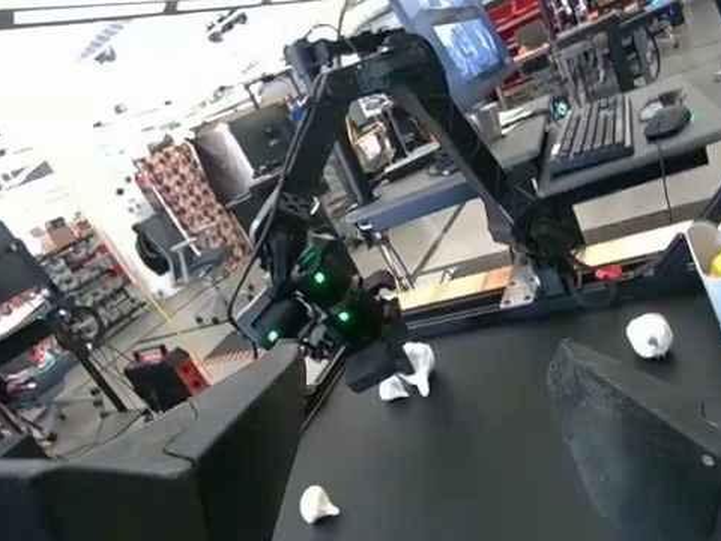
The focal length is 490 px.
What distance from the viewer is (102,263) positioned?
196.83 inches

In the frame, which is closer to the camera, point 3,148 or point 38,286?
point 38,286

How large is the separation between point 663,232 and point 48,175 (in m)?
5.46

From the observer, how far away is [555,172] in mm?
962

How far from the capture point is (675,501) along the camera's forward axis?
63 mm

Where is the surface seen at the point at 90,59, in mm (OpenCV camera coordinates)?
(-2620, -2056, 4859)

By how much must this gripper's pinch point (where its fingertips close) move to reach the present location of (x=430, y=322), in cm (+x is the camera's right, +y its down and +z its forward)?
(9.7, 6.3, 67.0)

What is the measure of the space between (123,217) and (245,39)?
7.208 feet

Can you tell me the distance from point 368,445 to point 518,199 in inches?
14.43

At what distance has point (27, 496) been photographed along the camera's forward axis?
0.04 metres

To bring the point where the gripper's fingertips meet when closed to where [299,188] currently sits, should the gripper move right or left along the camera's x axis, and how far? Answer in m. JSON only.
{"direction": "left", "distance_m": 0.089}

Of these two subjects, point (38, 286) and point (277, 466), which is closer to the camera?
point (277, 466)

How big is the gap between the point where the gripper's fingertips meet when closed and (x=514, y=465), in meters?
0.42

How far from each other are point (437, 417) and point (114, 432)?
2979mm

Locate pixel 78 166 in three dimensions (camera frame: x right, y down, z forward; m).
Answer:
(-2.789, -1.036, 4.956)

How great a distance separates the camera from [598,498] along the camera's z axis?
0.274 feet

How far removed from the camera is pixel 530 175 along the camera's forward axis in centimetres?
95.1

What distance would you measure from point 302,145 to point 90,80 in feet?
17.37

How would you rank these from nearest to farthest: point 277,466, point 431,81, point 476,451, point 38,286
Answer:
point 277,466
point 476,451
point 431,81
point 38,286

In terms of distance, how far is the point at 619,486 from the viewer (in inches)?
3.01

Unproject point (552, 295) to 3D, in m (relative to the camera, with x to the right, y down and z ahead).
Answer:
(0.267, 0.035, 0.664)

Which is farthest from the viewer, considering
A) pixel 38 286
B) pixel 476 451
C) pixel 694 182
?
pixel 38 286

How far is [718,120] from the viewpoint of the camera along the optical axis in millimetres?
834

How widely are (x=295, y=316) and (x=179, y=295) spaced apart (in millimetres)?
4576

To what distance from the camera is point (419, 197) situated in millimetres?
1060

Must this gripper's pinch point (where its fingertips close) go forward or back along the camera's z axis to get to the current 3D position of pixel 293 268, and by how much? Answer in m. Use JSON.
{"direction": "forward", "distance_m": 0.462}

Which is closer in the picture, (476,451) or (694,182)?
(476,451)
